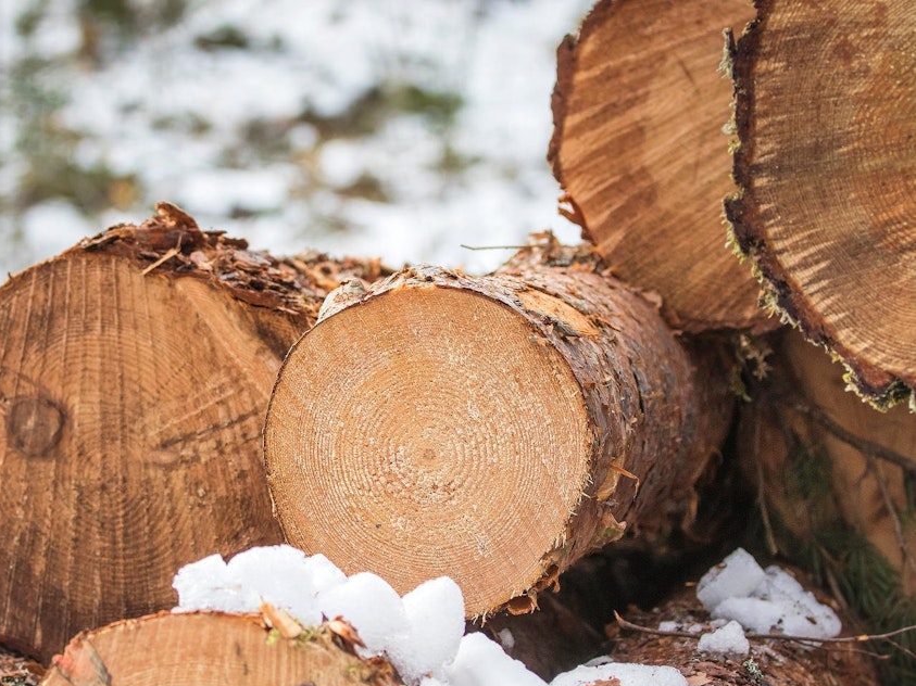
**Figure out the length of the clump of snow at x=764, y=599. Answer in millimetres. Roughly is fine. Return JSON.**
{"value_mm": 123}

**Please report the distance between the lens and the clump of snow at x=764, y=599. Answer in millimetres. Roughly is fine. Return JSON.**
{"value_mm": 1217}

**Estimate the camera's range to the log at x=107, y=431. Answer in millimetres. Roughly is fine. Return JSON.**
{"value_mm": 1180}

